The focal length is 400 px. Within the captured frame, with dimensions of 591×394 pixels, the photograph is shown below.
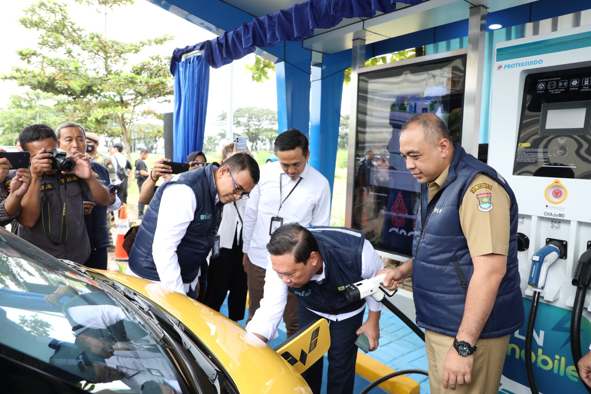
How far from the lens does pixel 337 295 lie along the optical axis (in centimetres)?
217

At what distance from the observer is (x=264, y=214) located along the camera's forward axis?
3393 millimetres

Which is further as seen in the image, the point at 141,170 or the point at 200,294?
the point at 141,170

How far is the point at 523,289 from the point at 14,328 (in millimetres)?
2624

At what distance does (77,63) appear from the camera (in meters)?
14.2

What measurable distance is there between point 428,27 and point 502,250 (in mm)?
3598

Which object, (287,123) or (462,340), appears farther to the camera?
(287,123)

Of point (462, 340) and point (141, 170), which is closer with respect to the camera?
point (462, 340)

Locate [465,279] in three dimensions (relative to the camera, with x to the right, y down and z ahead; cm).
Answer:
(78, 37, 182)

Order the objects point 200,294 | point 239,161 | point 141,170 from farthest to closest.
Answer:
point 141,170 → point 200,294 → point 239,161

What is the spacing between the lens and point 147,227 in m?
2.56

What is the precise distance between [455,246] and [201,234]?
1565 mm

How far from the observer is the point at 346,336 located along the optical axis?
2.26 meters

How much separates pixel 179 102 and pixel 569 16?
4.53 meters

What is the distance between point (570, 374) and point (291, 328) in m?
1.96

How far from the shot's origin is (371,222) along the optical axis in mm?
4398

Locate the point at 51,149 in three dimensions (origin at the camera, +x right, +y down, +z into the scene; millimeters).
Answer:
(-1795, -347, 2941)

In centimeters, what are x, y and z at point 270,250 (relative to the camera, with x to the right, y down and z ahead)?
(-12, 27, 198)

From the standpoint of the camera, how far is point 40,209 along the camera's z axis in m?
2.82

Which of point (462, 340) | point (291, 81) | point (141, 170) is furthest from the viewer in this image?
point (141, 170)

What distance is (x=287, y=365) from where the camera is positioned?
166 centimetres

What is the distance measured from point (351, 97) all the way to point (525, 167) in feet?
7.00

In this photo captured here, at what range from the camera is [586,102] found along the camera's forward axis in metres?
2.16
